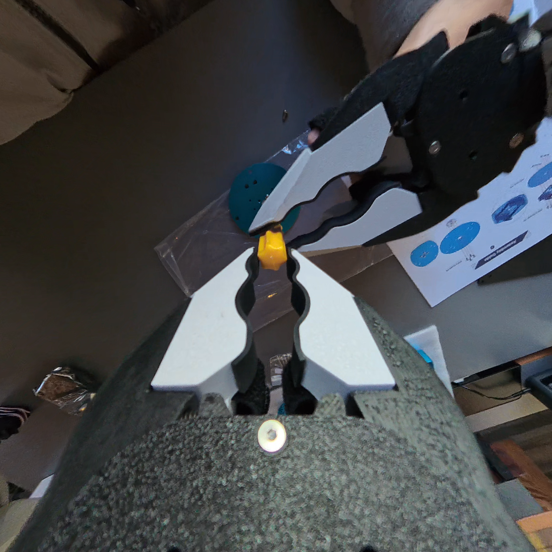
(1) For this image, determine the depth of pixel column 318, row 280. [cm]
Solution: Looks like 10.5 cm.
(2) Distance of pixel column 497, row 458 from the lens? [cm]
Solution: Maybe 107.5 cm.
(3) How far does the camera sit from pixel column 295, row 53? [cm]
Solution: Approximately 21.2 cm.
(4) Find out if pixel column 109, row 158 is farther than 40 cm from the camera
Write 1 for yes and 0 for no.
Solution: 0
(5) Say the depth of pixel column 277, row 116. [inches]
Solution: Its depth is about 9.1 in.
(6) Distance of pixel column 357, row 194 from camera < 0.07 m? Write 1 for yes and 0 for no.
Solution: 0
